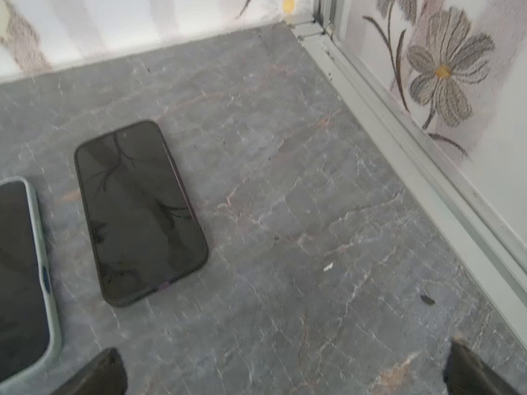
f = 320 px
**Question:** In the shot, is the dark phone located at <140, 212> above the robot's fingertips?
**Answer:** yes

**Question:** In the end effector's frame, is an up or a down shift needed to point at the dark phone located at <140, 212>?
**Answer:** down

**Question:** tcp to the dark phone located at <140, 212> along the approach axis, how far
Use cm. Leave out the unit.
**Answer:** 15.0

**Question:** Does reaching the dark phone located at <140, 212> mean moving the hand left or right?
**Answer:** left

